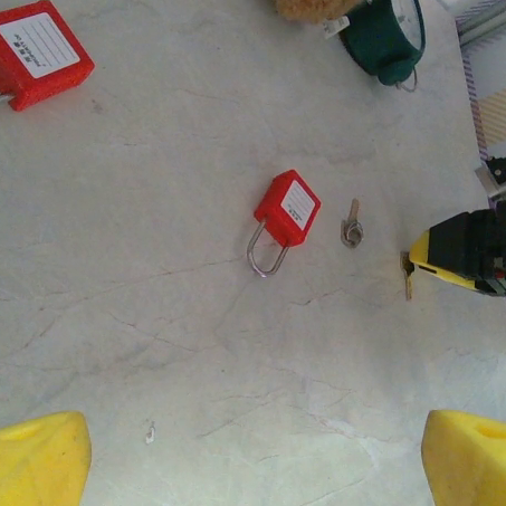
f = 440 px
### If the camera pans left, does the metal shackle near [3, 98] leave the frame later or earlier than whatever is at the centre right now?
later

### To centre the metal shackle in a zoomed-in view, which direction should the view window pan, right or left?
left

